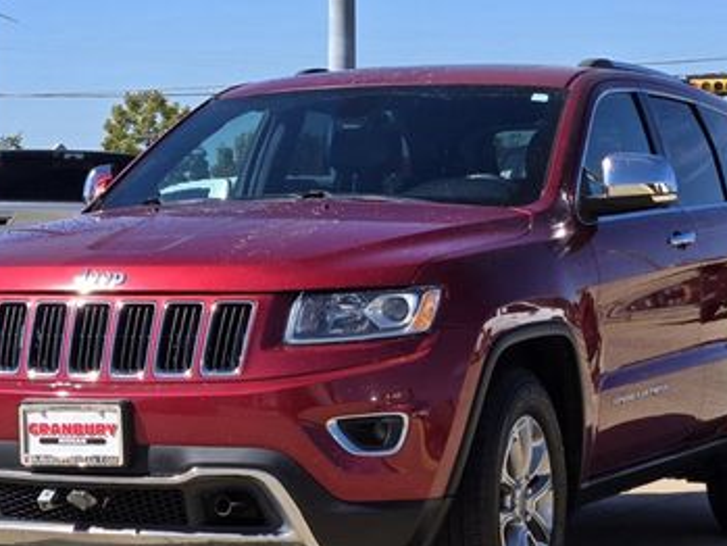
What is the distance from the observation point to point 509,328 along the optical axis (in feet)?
19.0

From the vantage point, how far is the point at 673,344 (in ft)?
23.5

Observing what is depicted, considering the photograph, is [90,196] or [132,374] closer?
[132,374]

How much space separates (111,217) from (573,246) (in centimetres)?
155

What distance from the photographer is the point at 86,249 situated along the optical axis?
583 centimetres

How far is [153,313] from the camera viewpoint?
5519 millimetres

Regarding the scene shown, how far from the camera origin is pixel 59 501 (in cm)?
561

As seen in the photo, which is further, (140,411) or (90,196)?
(90,196)

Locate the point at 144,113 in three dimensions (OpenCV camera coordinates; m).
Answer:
(-7.95, -5.79, 70.04)

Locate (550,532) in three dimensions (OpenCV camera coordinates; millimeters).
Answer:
(590, 816, 6078)

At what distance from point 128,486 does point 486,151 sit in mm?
1910

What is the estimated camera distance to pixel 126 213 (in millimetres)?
6579

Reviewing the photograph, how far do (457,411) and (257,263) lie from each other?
0.71m

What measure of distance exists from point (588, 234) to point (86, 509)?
1981mm

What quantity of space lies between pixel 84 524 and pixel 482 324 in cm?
129

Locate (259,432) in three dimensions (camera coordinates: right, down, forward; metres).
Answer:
(-0.29, 0.44, 5.34)

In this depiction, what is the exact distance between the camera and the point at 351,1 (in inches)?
789

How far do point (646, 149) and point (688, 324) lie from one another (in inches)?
27.3

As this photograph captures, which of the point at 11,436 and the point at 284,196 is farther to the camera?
the point at 284,196

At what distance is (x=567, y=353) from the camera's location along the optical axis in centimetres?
626

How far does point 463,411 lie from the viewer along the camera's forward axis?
554cm
